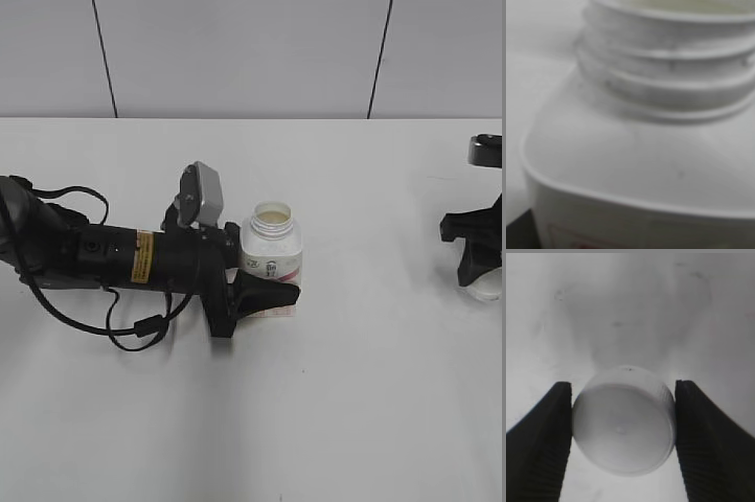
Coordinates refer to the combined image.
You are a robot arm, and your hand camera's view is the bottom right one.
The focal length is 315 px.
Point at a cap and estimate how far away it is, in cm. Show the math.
Location: (623, 425)
Opposite edges: (624, 367), (624, 475)
Apparent size = 475 − 367 = 108 px
Actual size ≈ 4.0 cm
Depth = focal length × actual size / apparent size = 315 × 4.0 / 108 = 11.7 cm
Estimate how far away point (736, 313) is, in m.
0.132
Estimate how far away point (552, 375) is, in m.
0.147
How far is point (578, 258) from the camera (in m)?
0.132
